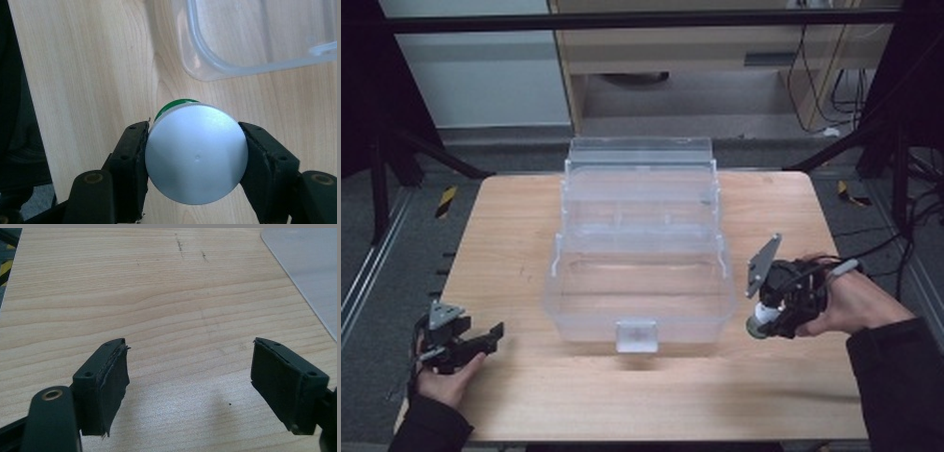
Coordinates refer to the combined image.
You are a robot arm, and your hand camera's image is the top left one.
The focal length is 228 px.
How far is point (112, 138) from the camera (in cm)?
24.2
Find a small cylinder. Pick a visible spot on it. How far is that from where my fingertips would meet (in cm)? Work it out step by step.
Where the fingertips would meet: at (190, 138), depth ≈ 11.2 cm
Small cylinder: at (194, 153), depth ≈ 8.6 cm
Forward = object depth − fingertip depth = 8.6 − 11.2 = -2.6 cm
Right of the fingertips ≈ -0.1 cm
Down from the fingertips ≈ 0.4 cm
Total distance = √(forward² + right² + down²) = √((-2.6)² + (-0.1)² + 0.4²) = 2.6 cm
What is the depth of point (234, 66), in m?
0.24
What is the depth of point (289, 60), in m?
0.25
